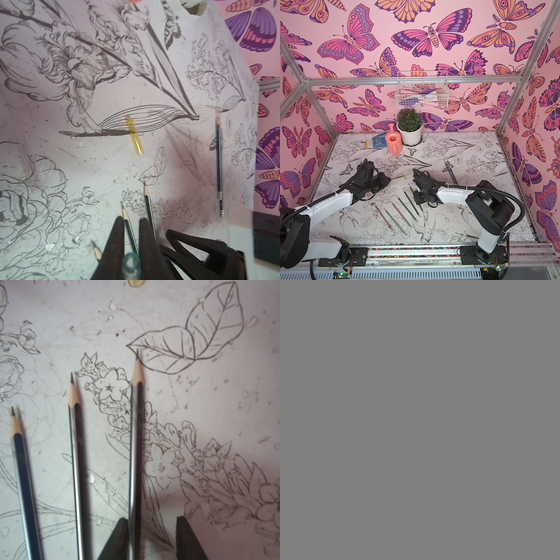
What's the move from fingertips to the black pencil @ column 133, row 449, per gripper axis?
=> 0.011 m left, 0.029 m up and 0.027 m forward.
